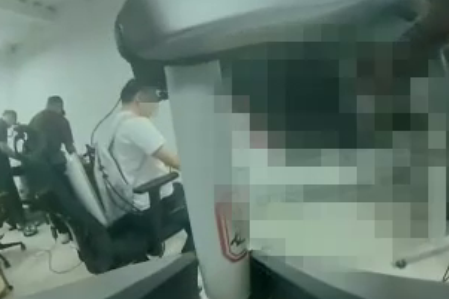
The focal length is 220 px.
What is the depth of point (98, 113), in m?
2.51
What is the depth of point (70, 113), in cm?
262.7
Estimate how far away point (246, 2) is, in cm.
6.2
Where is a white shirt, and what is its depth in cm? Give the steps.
Position in the image: (128, 146)
Endpoints: (125, 112), (139, 209)
Size in pixels = √((139 − 125)² + (209 − 112)²) = 98 px
Real size ≈ 52.4 cm
Distance = focal length × real size ÷ size in pixels = 220 × 52.4 ÷ 98 = 117.6 cm
